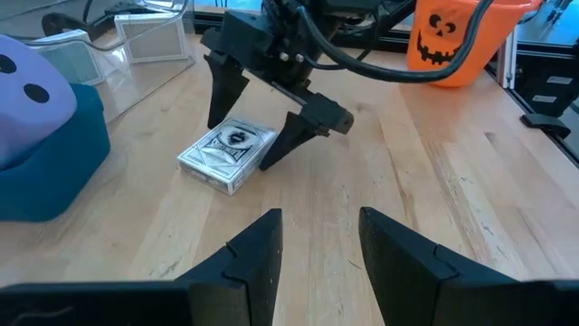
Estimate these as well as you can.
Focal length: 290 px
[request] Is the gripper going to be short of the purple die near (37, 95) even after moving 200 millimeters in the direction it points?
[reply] No.
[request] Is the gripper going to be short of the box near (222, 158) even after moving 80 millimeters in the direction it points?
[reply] Yes.
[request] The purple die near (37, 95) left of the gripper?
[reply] Yes.
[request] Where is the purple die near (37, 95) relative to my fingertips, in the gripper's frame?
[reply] 209 millimeters to the left, then 30 millimeters up, then 134 millimeters forward.
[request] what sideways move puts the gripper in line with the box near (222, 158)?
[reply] 81 millimeters to the left.
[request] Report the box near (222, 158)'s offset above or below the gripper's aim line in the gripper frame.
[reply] 39 millimeters down.
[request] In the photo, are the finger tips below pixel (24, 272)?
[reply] No.
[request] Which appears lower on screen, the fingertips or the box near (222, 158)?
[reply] The fingertips.
